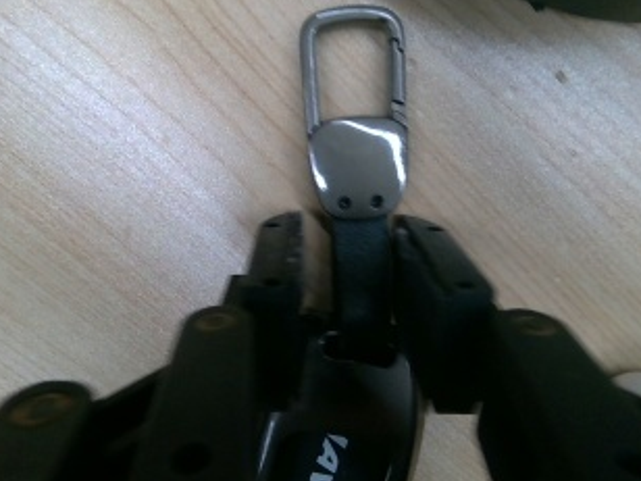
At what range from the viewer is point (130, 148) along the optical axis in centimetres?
10.2

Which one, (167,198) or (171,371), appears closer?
(171,371)

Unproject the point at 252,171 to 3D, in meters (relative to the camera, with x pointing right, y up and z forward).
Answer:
(-0.016, 0.016, 0.104)

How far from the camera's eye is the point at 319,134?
0.08m

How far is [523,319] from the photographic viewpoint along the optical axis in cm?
7.1

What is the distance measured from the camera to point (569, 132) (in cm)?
10.2

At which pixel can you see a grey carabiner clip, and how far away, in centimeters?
[354, 59], 9.8 centimeters

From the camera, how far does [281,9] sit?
9.5 centimetres

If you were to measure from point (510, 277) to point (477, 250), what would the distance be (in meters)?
0.01

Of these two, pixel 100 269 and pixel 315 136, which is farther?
pixel 100 269

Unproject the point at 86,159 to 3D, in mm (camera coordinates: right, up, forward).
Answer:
(-54, 19, 103)

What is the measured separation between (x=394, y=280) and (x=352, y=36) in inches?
2.07

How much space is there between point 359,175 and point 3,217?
0.09 metres

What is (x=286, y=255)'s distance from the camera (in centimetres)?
8.0

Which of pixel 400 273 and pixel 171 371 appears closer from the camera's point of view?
pixel 171 371

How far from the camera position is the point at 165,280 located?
0.11 metres

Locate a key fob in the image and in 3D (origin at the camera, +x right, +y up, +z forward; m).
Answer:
(356, 184), at (0.007, 0.010, 0.084)

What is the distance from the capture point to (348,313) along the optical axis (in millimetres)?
89

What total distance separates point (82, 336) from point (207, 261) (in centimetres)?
3.9
